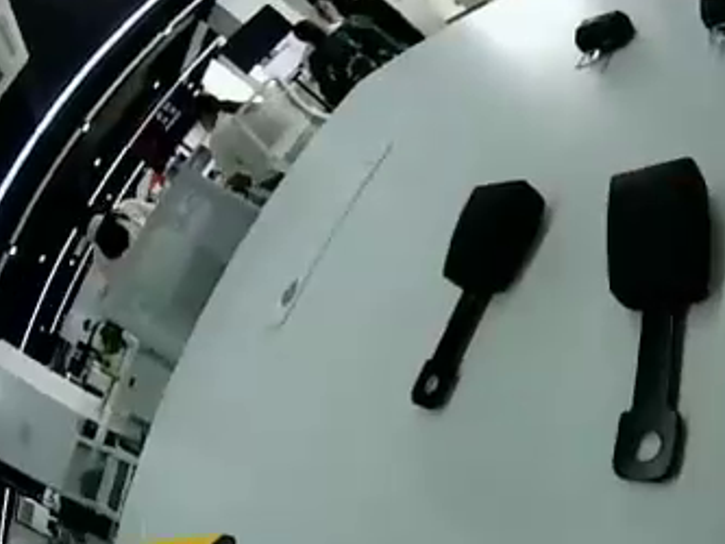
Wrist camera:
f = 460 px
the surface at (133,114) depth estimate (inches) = 194.8
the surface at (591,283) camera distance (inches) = 8.8
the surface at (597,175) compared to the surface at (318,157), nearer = surface at (597,175)
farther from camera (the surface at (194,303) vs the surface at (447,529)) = surface at (194,303)
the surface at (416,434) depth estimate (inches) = 10.5
